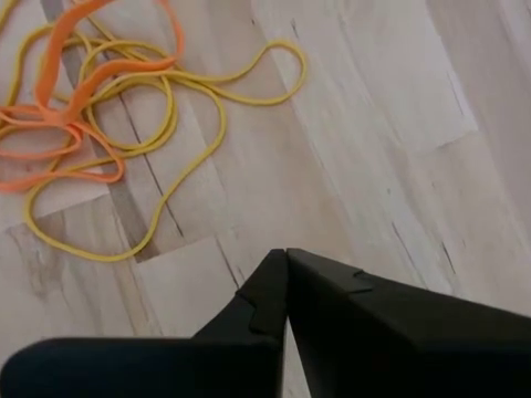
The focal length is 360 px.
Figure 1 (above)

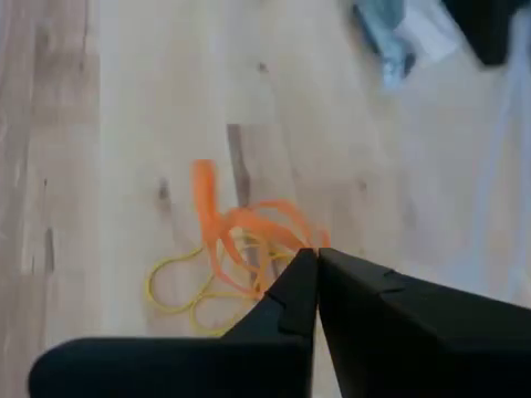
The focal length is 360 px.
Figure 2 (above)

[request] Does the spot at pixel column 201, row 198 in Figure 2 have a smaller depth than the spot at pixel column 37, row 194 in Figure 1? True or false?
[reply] false
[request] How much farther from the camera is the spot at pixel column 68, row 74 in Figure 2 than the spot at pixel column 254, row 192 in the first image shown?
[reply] 0.114 m
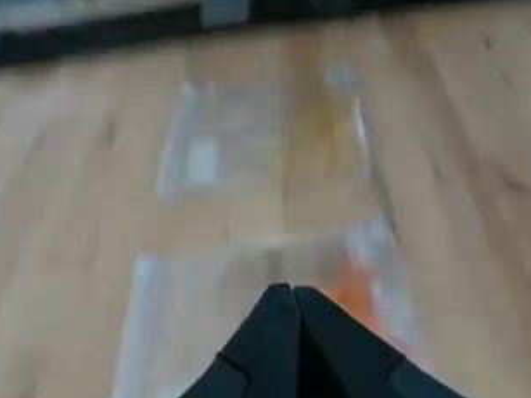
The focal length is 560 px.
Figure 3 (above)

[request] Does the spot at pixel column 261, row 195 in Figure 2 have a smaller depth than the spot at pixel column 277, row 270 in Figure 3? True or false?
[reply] true
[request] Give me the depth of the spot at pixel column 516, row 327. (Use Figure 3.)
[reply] 0.278 m
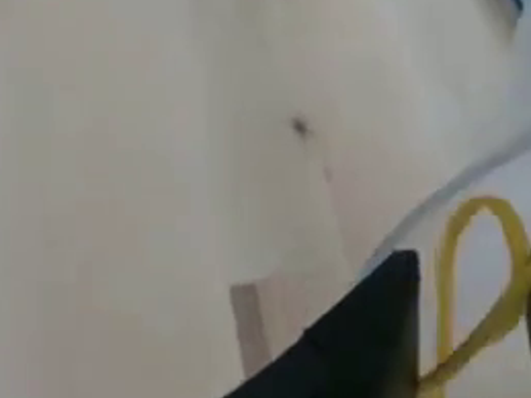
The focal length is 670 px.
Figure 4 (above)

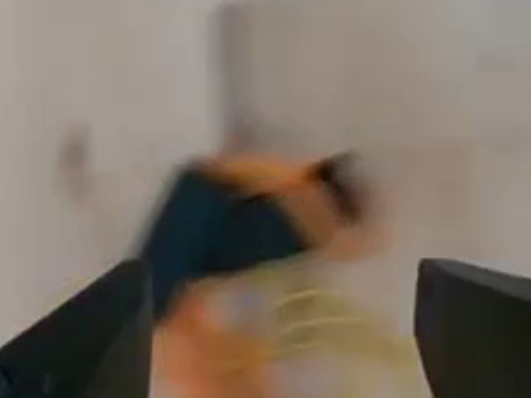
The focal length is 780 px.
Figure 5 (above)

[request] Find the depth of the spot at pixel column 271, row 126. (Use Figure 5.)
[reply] 0.270 m
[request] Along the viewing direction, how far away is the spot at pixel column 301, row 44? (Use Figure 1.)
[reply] 0.168 m
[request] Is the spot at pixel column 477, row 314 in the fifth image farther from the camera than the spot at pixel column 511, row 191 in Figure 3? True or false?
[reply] false
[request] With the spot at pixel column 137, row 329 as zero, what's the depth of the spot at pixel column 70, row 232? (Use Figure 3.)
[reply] 0.072 m
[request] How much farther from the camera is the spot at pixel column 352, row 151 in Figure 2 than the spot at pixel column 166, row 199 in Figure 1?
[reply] 0.147 m
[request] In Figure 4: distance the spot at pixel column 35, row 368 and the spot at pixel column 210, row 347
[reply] 0.055 m
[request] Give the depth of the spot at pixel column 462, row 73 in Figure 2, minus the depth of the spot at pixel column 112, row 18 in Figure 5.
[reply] 0.086 m
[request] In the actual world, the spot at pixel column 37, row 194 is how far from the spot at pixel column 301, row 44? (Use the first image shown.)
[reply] 0.131 m
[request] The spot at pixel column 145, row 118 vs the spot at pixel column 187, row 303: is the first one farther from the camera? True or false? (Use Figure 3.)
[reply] true
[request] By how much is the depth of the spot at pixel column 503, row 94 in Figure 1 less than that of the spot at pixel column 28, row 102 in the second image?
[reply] 0.065 m
